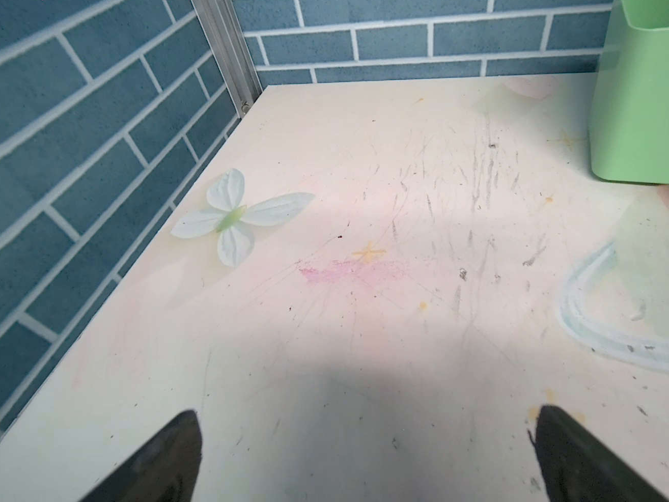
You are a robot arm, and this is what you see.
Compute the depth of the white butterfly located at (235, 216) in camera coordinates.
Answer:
29.8 cm
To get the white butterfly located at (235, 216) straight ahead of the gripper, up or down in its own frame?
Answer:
down
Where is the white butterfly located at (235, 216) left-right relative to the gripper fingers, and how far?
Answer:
left by 11.1 cm
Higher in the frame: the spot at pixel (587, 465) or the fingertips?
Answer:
the fingertips
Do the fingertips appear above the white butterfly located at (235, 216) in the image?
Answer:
no
